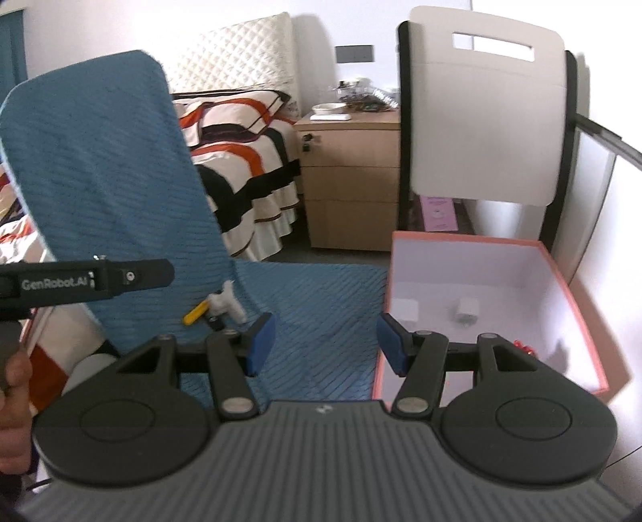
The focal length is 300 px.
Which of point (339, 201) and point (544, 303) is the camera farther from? point (339, 201)
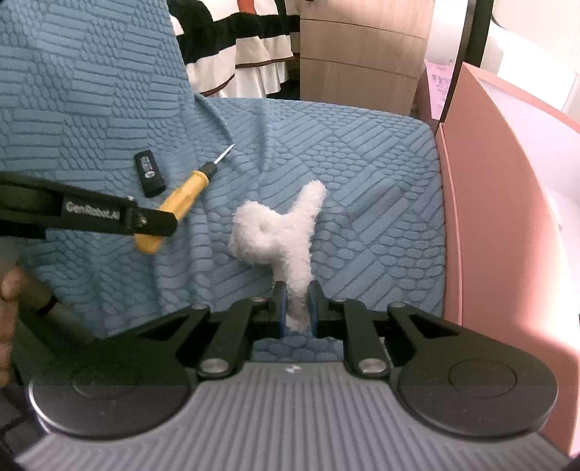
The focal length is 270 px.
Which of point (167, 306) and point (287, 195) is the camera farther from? point (287, 195)
